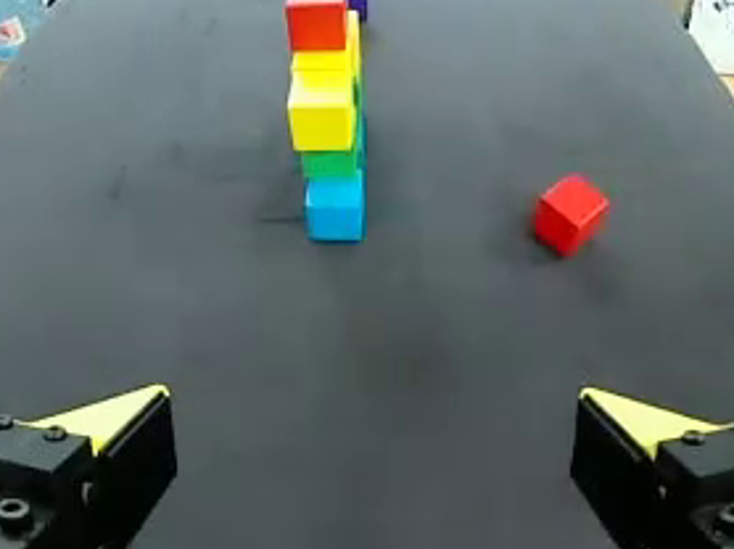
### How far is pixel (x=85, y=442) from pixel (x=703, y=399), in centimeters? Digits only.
30.0

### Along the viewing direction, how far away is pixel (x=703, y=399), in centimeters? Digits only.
26.5

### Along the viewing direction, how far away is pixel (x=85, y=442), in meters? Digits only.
0.076

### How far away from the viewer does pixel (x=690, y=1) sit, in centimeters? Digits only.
164.4

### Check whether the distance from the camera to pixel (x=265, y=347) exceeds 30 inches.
No

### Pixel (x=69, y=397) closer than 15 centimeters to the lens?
No

